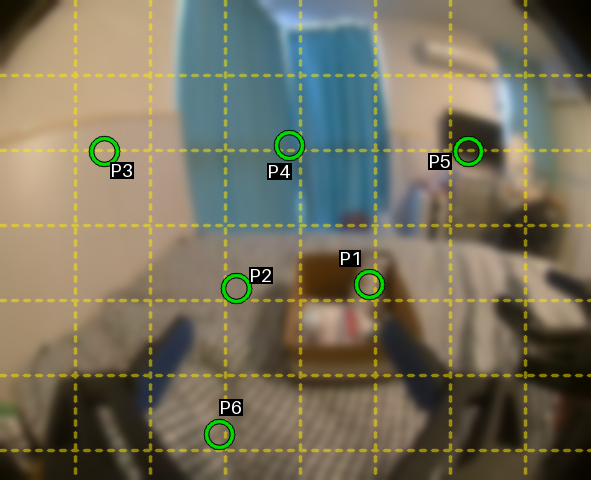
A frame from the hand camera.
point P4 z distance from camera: 77.3 inches.
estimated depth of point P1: 15.4 inches.
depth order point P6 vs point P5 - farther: Point P5.
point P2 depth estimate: 20.7 inches.
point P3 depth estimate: 16.5 inches.
